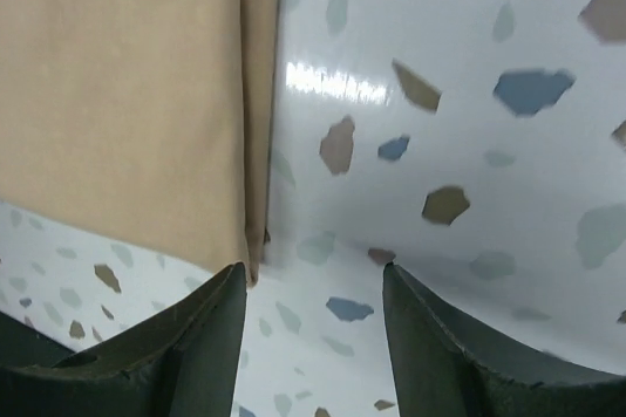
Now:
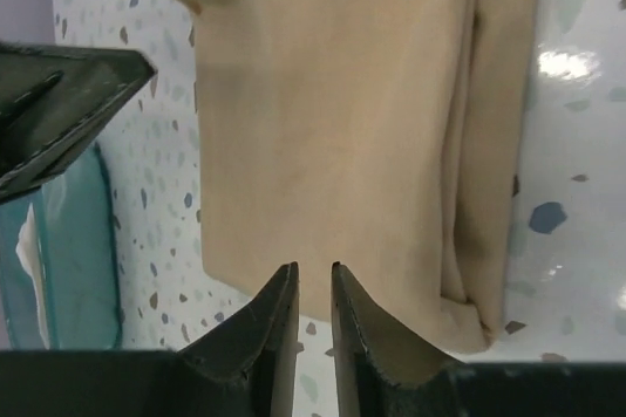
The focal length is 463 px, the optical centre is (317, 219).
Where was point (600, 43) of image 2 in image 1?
out of view
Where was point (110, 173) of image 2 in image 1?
out of view
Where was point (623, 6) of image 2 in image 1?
out of view
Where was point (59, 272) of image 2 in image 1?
out of view
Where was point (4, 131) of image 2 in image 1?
out of view
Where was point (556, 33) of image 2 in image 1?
out of view
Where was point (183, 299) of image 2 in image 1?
out of view
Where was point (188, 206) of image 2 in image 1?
out of view
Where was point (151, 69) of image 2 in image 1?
out of view
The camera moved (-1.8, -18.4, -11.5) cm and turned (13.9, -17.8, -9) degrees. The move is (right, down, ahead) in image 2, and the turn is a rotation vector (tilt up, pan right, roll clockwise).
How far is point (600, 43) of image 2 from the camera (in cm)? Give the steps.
In image 1: out of view, so can't triangulate
Estimated depth ≈ 16.7 cm
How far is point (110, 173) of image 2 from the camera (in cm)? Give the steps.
In image 1: out of view, so can't triangulate
Estimated depth ≈ 51.3 cm
